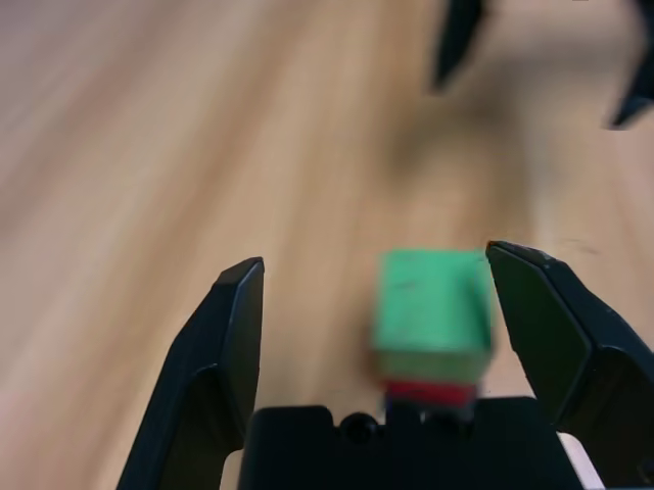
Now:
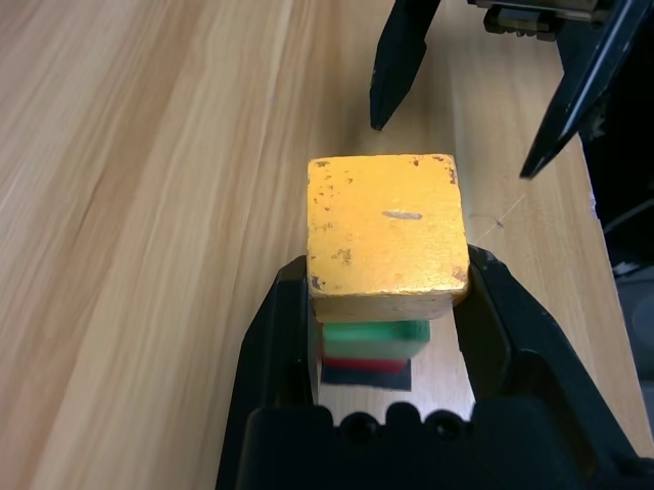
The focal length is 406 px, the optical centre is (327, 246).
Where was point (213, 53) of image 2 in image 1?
[299, 97]
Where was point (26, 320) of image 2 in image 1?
[117, 323]
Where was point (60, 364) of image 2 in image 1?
[140, 366]
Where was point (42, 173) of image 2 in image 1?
[147, 199]
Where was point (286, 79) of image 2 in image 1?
[365, 116]
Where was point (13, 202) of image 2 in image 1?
[121, 223]
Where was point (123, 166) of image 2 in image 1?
[213, 194]
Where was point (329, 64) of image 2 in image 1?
[407, 102]
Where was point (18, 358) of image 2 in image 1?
[107, 358]
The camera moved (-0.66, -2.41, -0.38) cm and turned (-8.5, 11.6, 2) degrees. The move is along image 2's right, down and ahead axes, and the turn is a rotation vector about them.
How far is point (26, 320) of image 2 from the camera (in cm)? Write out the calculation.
Same point in image 1: (117, 323)
Lens distortion: small
Without the rotation = (117, 323) rotated by (8.5, -11.6, -2) degrees = (7, 278)
Shift in y = 278 - 320 = -42 px
Pixels from centre = 278 - 246 = 32 px
Depth = (focal length · move down - pixels from centre · move ahead) / shift = (406 · (-2.41) - 32 · (-0.38)) / (-42) = (-978.46 - (-12.16)) / (-42) = -966.3 / (-42) = 23.0 cm
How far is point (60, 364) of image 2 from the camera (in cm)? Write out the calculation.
Same point in image 1: (140, 366)
Lens distortion: small
Without the rotation = (140, 366) rotated by (8.5, -11.6, -2) degrees = (42, 322)
Shift in y = 322 - 364 = -42 px
Pixels from centre = 322 - 246 = 76 px
Depth = (focal length · move down - pixels from centre · move ahead) / shift = (406 · (-2.41) - 76 · (-0.38)) / (-42) = (-978.46 - (-28.88)) / (-42) = -949.58 / (-42) = 22.6 cm
